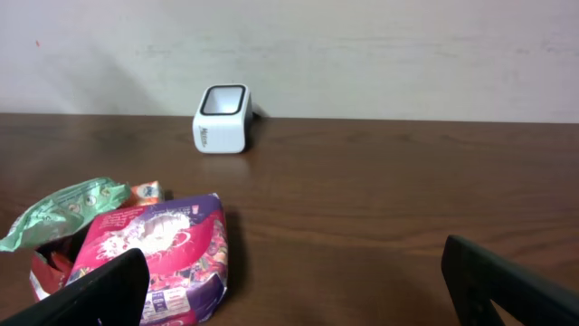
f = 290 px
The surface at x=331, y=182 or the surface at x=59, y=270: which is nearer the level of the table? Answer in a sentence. The one that's lower is the surface at x=331, y=182.
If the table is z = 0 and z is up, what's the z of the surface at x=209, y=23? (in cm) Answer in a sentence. Relative to the table, the height of the surface at x=209, y=23 is 18.7 centimeters.
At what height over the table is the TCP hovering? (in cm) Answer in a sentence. The tool tip's height over the table is 16.5 centimeters.
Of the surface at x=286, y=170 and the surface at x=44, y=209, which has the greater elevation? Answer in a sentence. Of the surface at x=286, y=170 and the surface at x=44, y=209, the surface at x=44, y=209 is higher.
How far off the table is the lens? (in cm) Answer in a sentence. The camera is 24.4 centimeters above the table.
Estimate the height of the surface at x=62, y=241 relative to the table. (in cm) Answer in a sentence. The surface at x=62, y=241 is 4.4 centimeters above the table.
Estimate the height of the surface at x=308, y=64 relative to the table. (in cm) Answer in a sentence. Measured up from the table, the surface at x=308, y=64 is at 10.9 centimeters.
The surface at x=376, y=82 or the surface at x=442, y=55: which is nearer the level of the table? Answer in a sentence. The one that's lower is the surface at x=376, y=82.
